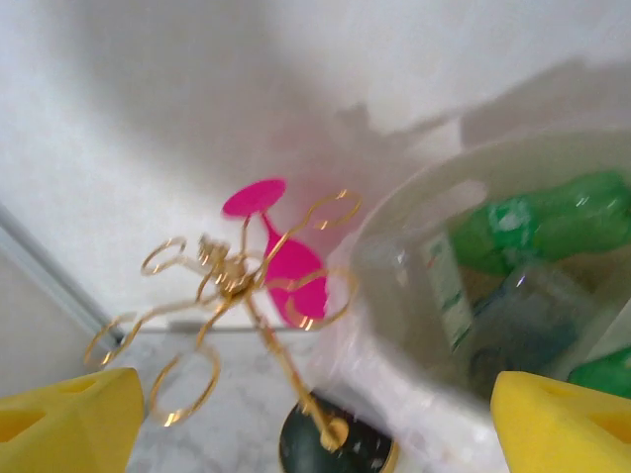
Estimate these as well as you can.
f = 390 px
**Question:** Quick one: depth of point (191, 55)?
**Answer:** Approximately 40.6 cm

**Question:** Quick one: depth of point (222, 28)?
**Answer:** Approximately 37.9 cm

**Question:** Quick one: depth of point (91, 354)?
**Answer:** Approximately 86.0 cm

**Question:** Quick one: depth of point (148, 75)?
**Answer:** Approximately 43.6 cm

**Question:** Quick one: depth of point (284, 76)?
**Answer:** Approximately 39.6 cm

**Question:** Quick one: depth of point (496, 356)?
**Answer:** Approximately 27.1 cm

**Question:** Estimate the camera's range to point (59, 322).
**Answer:** Approximately 81.3 cm

**Question:** Please give distance of point (148, 75) from point (191, 55).
**Answer:** Approximately 6.6 cm

